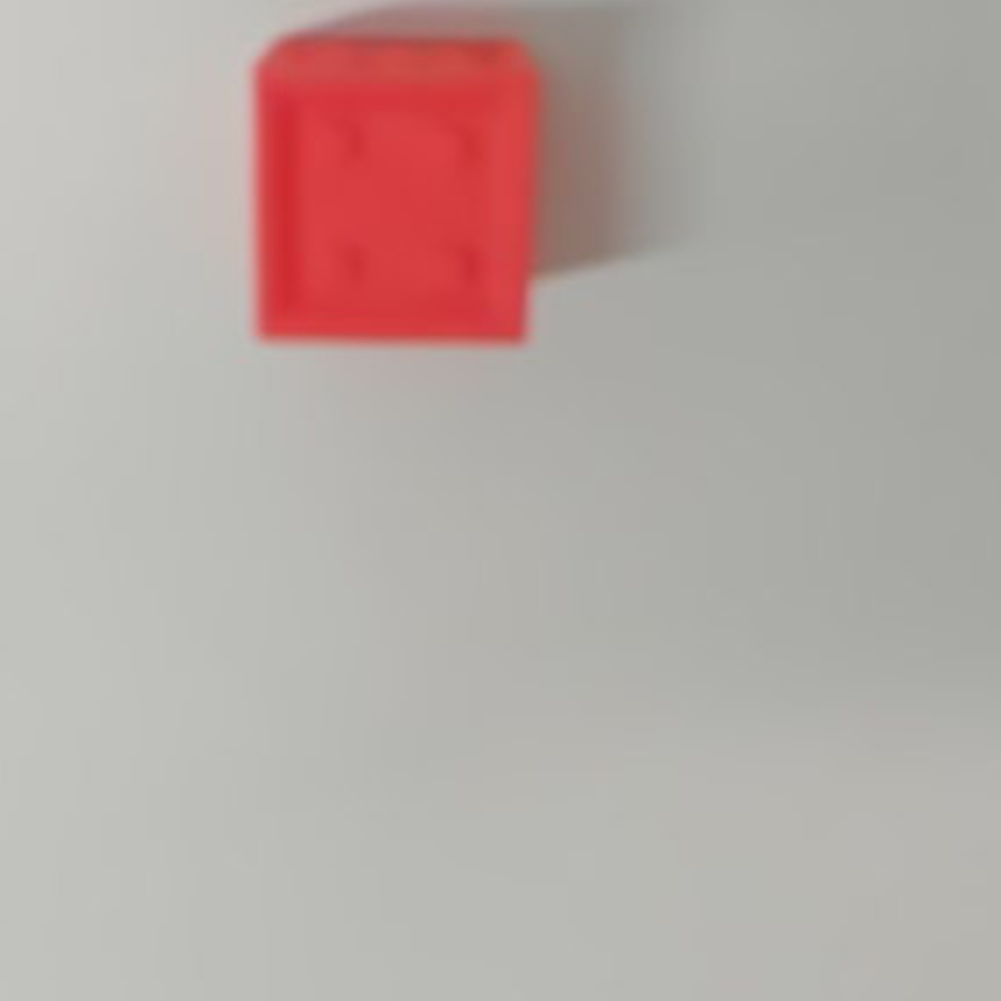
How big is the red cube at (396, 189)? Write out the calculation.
Real size ≈ 5.3 cm
Edge pixels: (260, 189), (533, 189)
Size in the image = 533 - 260 = 273 px
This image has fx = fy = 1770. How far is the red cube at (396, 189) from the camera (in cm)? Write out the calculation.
Depth = focal length · real size / size in the image = 1770 · 5.3 / 273 = 34.4 cm
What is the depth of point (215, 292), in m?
0.40
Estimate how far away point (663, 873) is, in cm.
43.7
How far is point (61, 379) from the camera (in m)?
0.40
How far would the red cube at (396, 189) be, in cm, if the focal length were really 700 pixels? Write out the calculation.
Depth = focal length · real size / size in the image = 700 · 5.3 / 273 = 13.6 cm
